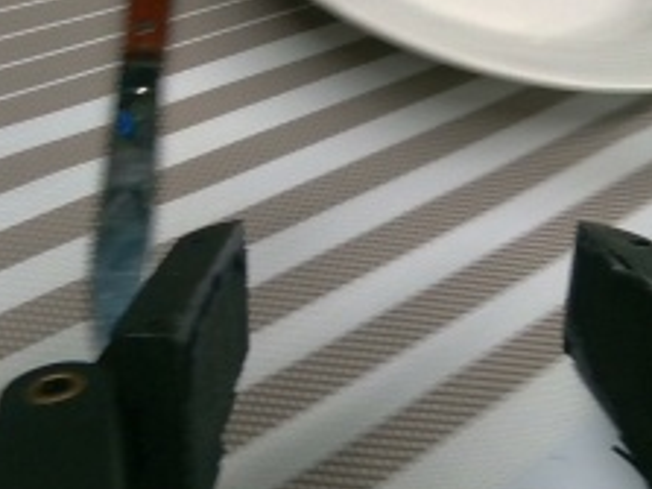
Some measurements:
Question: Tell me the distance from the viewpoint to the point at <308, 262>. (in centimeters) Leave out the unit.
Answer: 16.9

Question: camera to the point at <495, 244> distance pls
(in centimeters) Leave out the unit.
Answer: 17.7

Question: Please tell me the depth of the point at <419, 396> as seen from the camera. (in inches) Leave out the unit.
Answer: 6.0

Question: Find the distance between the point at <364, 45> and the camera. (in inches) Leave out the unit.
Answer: 8.5

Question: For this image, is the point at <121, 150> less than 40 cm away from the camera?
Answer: yes

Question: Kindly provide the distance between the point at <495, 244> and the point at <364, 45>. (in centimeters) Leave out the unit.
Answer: 8.6

